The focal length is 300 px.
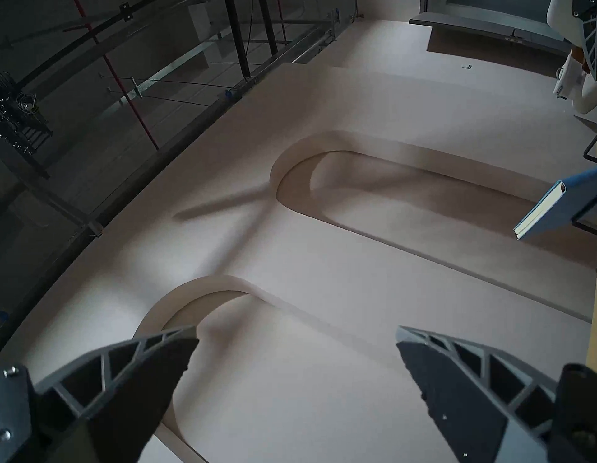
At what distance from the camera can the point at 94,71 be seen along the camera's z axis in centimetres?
302.2

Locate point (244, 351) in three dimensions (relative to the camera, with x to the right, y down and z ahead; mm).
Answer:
(-275, 607, 1489)

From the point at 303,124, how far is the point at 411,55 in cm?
181.5

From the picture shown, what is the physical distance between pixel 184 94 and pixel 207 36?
95.1 centimetres

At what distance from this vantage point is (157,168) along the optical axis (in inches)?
86.02

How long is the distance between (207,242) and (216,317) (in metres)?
0.426

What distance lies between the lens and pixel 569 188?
24.2 cm

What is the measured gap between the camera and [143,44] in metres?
3.444

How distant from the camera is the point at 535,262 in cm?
148.9

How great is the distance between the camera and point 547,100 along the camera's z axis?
2.267m

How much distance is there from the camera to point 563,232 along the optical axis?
5.095ft

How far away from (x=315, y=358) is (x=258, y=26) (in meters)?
4.697

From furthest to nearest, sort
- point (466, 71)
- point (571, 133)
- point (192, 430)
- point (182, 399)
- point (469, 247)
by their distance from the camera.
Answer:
point (466, 71) > point (571, 133) > point (469, 247) > point (182, 399) > point (192, 430)

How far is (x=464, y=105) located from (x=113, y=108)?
3627 mm

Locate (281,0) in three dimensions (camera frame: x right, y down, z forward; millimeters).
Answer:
(-276, -3757, 4608)

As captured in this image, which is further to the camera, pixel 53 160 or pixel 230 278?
pixel 53 160

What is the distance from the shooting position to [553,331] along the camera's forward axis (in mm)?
1097

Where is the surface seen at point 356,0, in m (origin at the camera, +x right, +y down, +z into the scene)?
(0.794, -3.193, 3.882)

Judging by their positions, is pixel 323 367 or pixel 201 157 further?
pixel 201 157

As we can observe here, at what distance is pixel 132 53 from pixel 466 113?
12.101 feet

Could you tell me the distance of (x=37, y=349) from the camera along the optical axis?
1455 mm

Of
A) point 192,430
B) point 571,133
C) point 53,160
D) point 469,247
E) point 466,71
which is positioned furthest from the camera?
point 53,160
